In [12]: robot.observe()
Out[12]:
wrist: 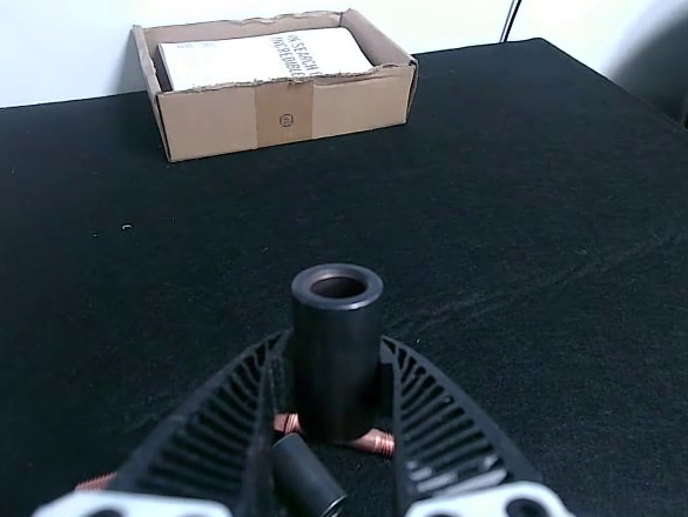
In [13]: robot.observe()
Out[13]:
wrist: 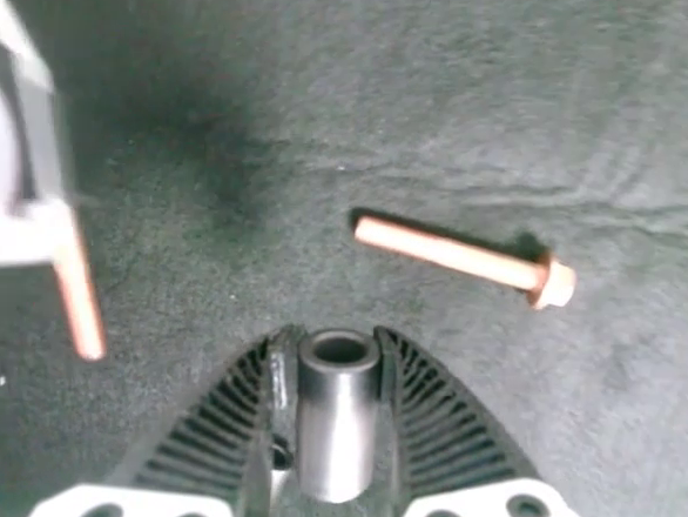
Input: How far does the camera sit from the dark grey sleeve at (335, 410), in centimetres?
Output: 12.0cm
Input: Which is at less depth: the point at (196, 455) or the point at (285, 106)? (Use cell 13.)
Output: the point at (196, 455)
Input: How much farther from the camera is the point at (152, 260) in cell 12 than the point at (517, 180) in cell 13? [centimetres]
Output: 10.8cm
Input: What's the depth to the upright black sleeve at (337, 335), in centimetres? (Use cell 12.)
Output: 11.1cm
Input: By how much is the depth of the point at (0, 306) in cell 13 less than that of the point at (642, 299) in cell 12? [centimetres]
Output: 10.9cm
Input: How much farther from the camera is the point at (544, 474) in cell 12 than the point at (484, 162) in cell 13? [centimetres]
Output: 4.3cm
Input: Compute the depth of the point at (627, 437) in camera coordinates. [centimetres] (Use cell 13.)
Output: 21.6cm
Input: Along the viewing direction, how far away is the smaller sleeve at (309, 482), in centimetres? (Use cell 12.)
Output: 21.3cm
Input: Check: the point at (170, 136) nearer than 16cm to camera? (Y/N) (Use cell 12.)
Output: N
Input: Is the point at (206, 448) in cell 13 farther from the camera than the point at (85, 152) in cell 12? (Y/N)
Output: N
